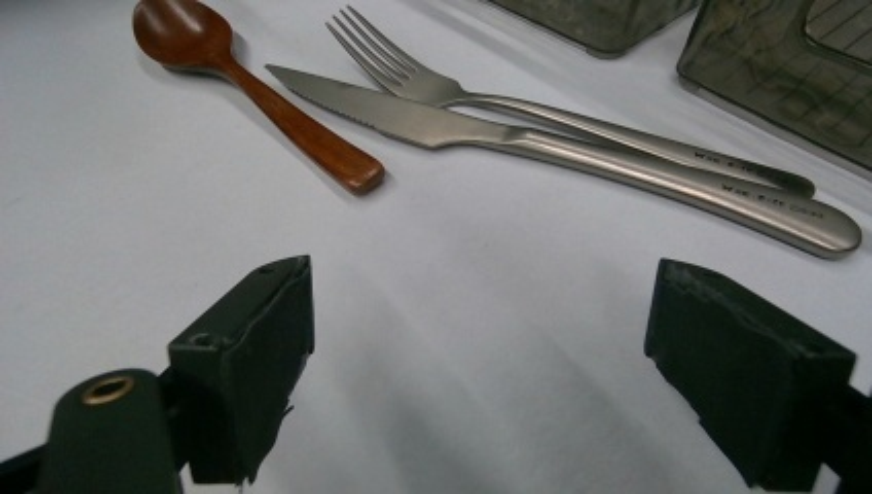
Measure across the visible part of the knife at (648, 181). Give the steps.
Physical size ≈ 22.1 cm
Opposite edges: (277, 79), (860, 240)
Size in the image = sqrt((860 - 277)^2 + (240 - 79)^2) = 605 px
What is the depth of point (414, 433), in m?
0.112
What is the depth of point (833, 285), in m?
0.127
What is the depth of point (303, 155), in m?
0.178
